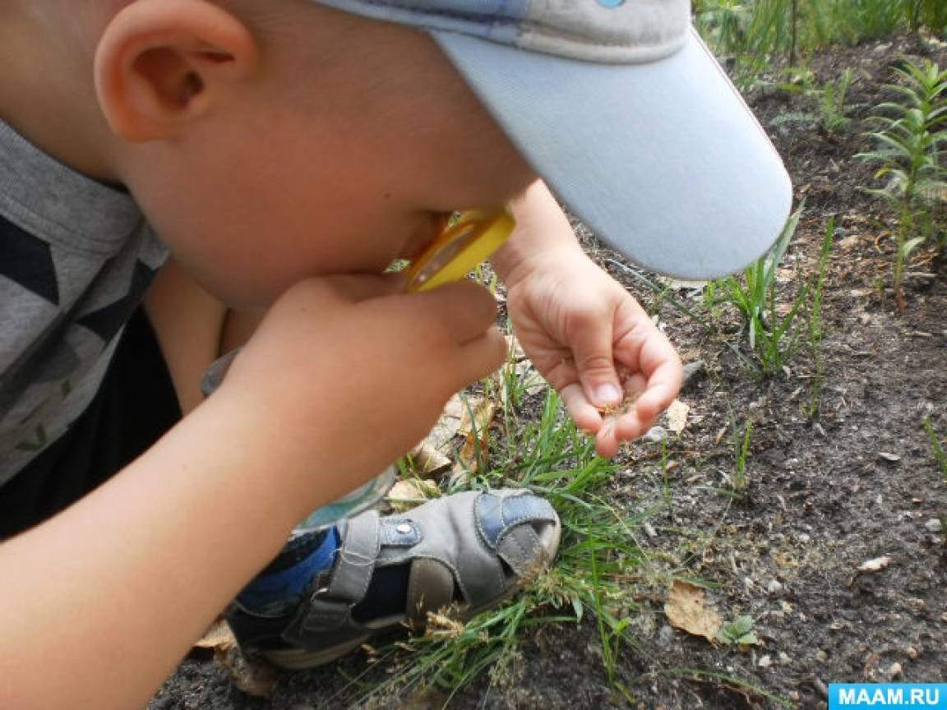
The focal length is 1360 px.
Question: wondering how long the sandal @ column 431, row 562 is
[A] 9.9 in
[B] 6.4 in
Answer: B

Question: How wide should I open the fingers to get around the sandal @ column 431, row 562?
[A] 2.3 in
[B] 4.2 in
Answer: A

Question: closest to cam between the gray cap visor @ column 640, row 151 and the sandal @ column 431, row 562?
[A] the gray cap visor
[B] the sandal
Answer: A

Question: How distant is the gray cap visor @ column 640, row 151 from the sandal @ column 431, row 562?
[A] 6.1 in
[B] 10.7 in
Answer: B

